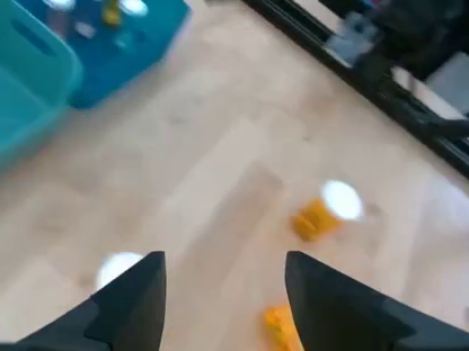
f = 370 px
I'm about to grab the white cap at (341, 197). How wide is it in millimeters? Roughly is fine. Answer: roughly 48 mm
How far into the scene is the white cap at (341, 197), counting from the camera in millimeters? Roughly is fine. Answer: roughly 372 mm
